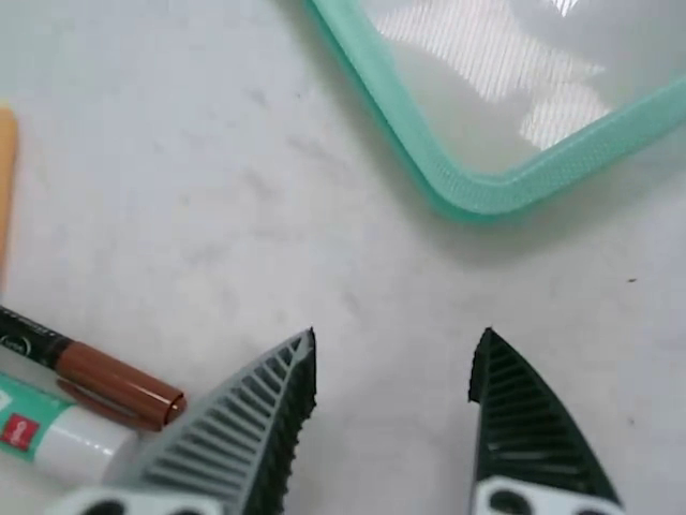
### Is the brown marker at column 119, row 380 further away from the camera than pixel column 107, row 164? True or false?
False.

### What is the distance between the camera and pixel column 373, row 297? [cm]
Depth: 15.7 centimeters.

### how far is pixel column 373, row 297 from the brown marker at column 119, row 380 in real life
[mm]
My estimate is 83 millimeters.

